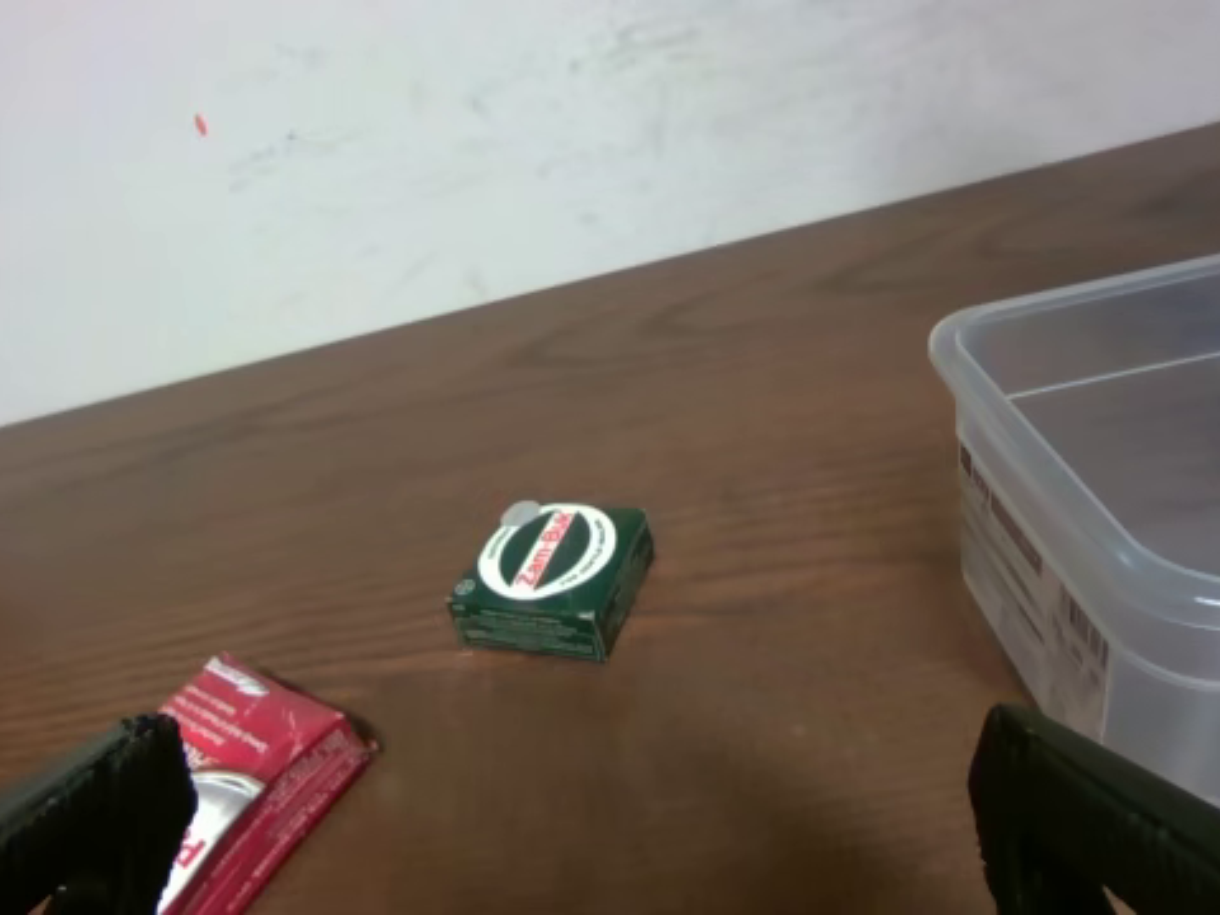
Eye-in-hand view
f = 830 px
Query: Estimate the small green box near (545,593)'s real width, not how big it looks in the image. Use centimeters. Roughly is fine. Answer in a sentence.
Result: To grasp the small green box near (545,593), the gripper must open about 7 cm.
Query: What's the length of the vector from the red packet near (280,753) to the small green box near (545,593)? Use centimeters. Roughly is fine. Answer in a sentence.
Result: The straight-line distance between the red packet near (280,753) and the small green box near (545,593) is 11 cm.
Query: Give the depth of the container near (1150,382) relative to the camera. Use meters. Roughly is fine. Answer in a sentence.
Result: In this image, the depth of the container near (1150,382) is roughly 0.27 m.
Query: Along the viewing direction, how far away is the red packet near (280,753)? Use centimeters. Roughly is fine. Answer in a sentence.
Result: In camera coordinates, the red packet near (280,753) has a depth of 27 cm.
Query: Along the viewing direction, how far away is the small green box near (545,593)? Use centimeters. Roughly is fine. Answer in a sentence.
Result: The range from the camera to the small green box near (545,593) is 31 cm.
